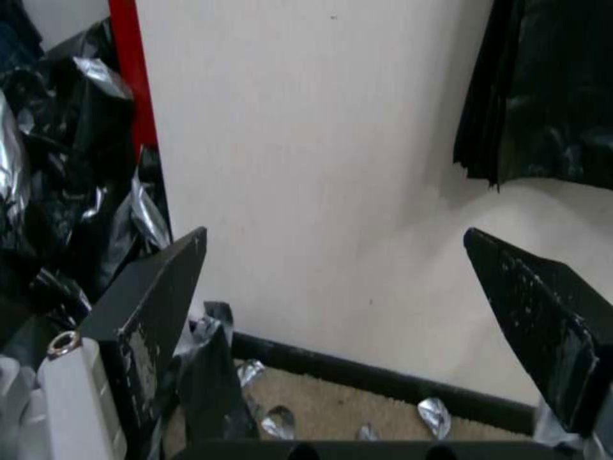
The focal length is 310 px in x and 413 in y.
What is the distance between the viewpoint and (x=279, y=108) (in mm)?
440

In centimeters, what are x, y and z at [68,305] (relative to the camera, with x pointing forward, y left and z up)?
(45.1, 34.8, -8.0)

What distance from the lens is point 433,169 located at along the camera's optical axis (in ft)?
1.397

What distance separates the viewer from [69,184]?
1.885ft

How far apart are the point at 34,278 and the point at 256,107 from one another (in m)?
0.359

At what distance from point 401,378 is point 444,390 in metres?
0.077

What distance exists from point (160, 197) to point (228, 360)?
25.8 centimetres

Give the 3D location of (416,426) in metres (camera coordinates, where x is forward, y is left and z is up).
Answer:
(0.576, -0.201, -0.270)

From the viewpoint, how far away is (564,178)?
0.367 meters

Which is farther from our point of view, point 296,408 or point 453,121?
point 296,408

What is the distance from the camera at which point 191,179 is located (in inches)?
20.53

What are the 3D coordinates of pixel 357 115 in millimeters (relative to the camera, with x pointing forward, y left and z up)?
(419, -67, 117)

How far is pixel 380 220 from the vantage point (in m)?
0.473

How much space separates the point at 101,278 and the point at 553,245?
0.687 metres

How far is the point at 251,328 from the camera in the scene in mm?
630

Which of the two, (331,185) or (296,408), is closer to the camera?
(331,185)

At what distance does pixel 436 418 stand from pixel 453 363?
3.43 inches

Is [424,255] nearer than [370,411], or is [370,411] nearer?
[424,255]

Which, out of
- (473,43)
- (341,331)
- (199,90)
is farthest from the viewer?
(341,331)

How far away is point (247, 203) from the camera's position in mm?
514

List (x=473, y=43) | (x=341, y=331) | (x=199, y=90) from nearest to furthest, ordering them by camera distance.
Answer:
(x=473, y=43) → (x=199, y=90) → (x=341, y=331)

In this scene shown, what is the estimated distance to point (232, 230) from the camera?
0.545 metres

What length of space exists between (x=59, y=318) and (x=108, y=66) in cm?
37.1
